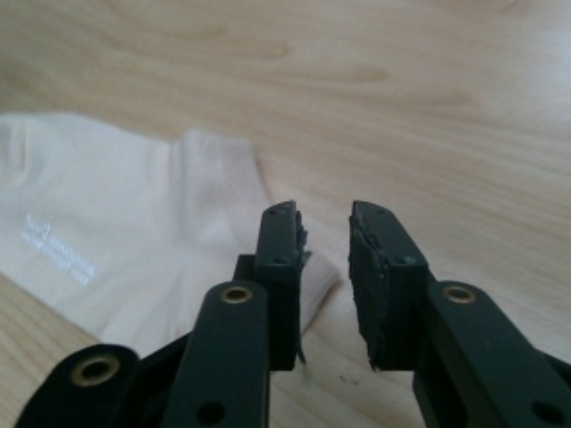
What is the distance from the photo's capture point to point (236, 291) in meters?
0.072

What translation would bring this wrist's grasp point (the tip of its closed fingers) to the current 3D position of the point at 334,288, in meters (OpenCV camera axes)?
(0.005, 0.017, 0.012)

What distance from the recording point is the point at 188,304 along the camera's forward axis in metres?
0.138

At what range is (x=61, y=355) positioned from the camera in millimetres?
140

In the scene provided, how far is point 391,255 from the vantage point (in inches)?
2.84

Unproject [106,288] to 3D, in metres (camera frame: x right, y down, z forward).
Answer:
(-0.068, 0.028, 0.149)

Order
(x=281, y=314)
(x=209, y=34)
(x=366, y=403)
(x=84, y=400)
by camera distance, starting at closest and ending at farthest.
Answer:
(x=84, y=400) < (x=281, y=314) < (x=366, y=403) < (x=209, y=34)

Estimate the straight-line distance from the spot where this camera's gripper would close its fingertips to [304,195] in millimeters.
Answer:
41

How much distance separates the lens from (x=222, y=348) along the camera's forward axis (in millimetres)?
58

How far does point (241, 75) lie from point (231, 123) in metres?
0.029

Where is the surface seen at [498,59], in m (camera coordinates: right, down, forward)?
(0.091, -0.066, 0.162)

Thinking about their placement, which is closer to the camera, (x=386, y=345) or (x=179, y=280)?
(x=386, y=345)

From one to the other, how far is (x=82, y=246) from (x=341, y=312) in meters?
0.108

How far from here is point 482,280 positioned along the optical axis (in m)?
0.123

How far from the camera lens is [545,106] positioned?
5.81 inches

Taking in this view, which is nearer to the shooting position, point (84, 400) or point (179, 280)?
point (84, 400)

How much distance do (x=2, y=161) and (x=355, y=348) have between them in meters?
0.189

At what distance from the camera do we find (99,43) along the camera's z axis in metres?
0.223

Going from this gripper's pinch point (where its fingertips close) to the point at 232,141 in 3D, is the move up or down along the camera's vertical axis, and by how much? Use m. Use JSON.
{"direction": "up", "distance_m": 0.038}

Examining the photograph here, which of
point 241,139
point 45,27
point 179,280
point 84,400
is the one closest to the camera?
point 84,400

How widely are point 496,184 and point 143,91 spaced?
0.167m

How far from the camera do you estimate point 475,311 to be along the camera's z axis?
2.47 inches

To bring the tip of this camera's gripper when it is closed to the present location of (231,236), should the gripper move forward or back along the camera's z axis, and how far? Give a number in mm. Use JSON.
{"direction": "forward", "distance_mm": 34}

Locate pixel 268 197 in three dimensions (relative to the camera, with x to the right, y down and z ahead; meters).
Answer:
(-0.007, -0.007, 0.153)

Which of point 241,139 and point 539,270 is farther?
point 241,139

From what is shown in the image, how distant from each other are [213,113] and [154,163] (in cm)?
3.5

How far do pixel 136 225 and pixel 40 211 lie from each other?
50 mm
